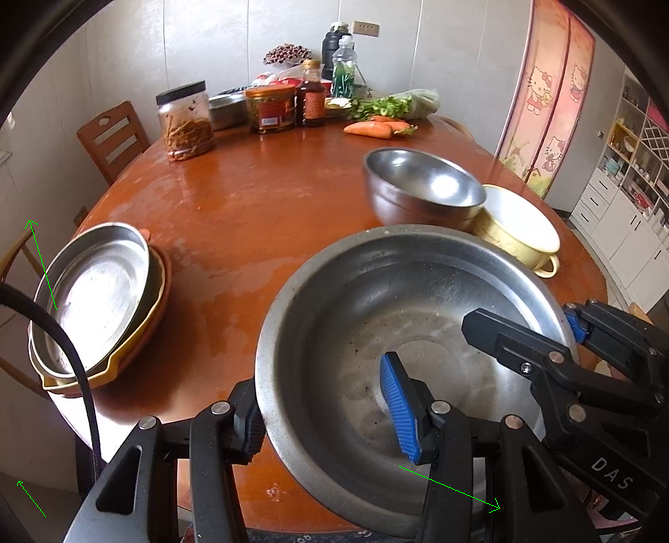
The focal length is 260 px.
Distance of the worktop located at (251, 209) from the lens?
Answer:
around 0.258 metres
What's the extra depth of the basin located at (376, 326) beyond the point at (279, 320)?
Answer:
around 0.039 metres
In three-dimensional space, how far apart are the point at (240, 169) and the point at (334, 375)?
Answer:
around 0.323 metres
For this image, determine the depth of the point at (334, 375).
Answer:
around 0.123 metres
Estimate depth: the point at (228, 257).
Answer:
around 0.214 metres
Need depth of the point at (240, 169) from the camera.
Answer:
around 0.322 metres
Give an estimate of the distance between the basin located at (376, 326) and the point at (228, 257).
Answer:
around 0.146 metres
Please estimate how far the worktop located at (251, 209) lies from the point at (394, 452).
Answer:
around 0.256 metres
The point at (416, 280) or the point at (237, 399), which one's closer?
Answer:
the point at (237, 399)
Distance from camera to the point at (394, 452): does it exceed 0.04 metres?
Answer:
yes
